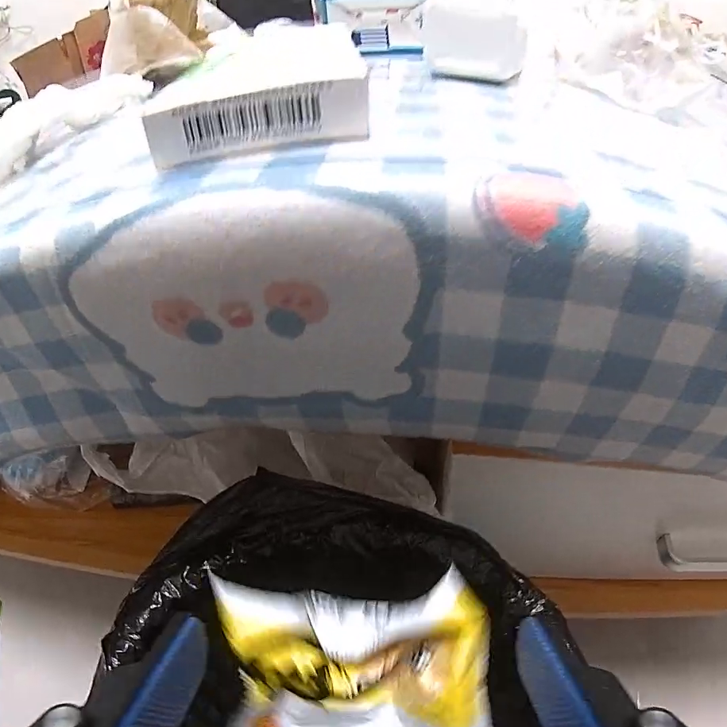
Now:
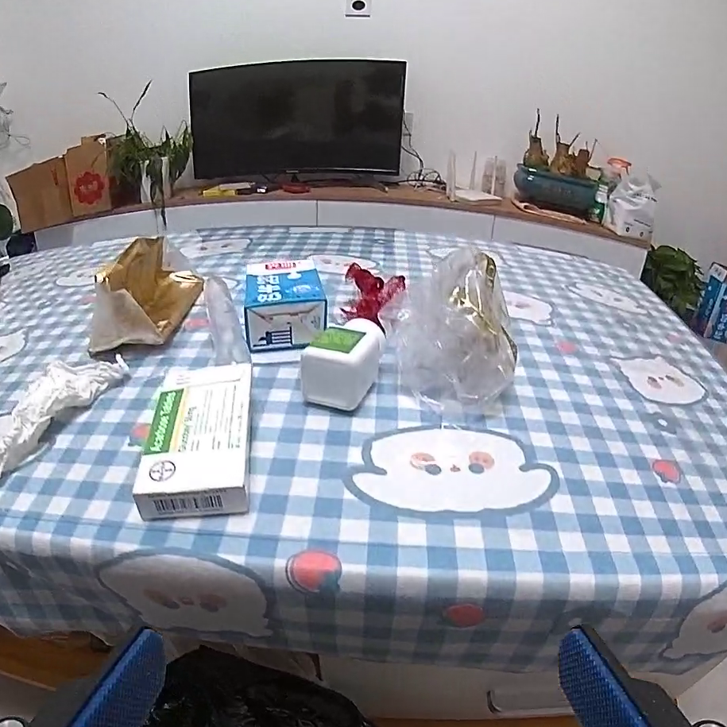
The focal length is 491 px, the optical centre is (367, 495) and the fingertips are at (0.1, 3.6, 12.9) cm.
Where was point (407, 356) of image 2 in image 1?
[560, 54]
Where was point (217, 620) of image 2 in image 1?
[299, 361]
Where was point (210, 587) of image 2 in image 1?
[293, 260]
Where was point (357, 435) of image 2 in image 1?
[523, 100]
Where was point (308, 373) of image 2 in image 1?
[435, 24]
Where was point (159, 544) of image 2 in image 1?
[188, 187]
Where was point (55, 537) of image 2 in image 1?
out of view
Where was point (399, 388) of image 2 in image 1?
[559, 80]
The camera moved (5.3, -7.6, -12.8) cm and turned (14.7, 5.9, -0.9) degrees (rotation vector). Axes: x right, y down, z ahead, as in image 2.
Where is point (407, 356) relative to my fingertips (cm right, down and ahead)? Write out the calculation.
Same point in image 1: (560, 54)
Lens distortion: too large to triangulate
Estimated depth: about 32.6 cm
Right of the camera: about 2.7 cm
Down from the camera: about -9.5 cm
From the fingertips = (right, down, depth) - fingertips = (2.7, -9.5, 32.6) - (0.1, 3.6, 12.9) = (2.6, -13.1, 19.7) cm
If I closed now, would that point be between the fingertips? no
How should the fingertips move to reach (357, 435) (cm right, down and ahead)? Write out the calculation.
Same point in image 1: (523, 100)
Lens distortion: too large to triangulate
Estimated depth: about 30.6 cm
Right of the camera = (x - centre x) * depth / focal length = (357 - 367) * 30.6 / 491 = -0.6 cm
Down from the camera = (y - centre y) * depth / focal length = (435 - 495) * 30.6 / 491 = -3.7 cm
From the fingertips = (right, down, depth) - fingertips = (-0.6, -3.7, 30.6) - (0.1, 3.6, 12.9) = (-0.7, -7.3, 17.7) cm
If I closed now, would that point be between the fingertips? no
